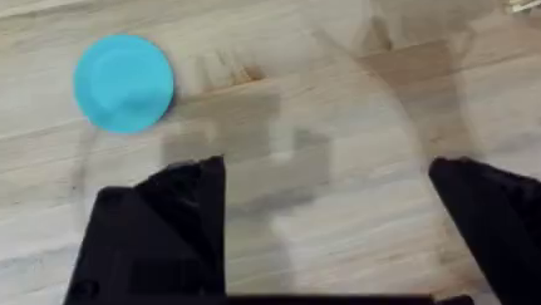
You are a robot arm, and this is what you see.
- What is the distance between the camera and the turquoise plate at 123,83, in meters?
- 0.52 m
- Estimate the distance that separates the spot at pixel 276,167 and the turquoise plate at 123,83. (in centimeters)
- 21 cm
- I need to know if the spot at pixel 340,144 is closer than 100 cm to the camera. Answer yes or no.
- yes
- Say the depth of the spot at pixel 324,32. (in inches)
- 22 in
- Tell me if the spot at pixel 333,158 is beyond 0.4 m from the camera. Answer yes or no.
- yes
